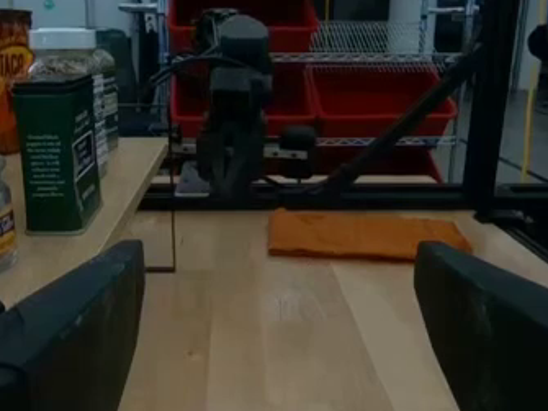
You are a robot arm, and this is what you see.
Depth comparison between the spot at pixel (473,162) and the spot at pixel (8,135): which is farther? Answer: spot at pixel (473,162)
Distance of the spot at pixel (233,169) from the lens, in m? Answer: 0.553
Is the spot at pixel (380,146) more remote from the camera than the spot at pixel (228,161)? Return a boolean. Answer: True
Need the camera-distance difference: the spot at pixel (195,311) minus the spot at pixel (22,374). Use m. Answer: 0.443
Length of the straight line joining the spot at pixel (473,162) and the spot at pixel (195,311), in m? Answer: 0.495
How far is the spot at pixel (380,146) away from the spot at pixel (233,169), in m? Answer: 0.313
